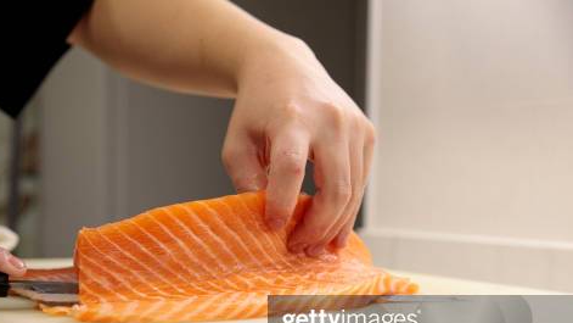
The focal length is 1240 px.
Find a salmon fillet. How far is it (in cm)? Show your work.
Location: (208, 266)
Opposite edges: (77, 266), (409, 280)
Size in the image = √((409 - 77)² + (280 - 266)²) = 332 px
Real size ≈ 24.1 cm
Depth = focal length · real size / size in the image = 1240 · 24.1 / 332 = 90.0 cm
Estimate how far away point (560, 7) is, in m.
1.157
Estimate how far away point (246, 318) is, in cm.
85.5
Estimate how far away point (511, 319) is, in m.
0.822
